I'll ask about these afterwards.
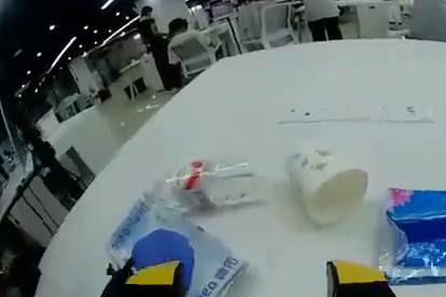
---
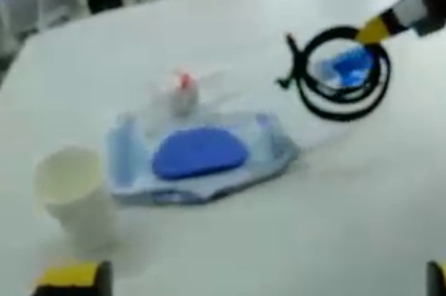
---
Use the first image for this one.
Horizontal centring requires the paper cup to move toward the left.
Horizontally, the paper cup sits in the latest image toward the left.
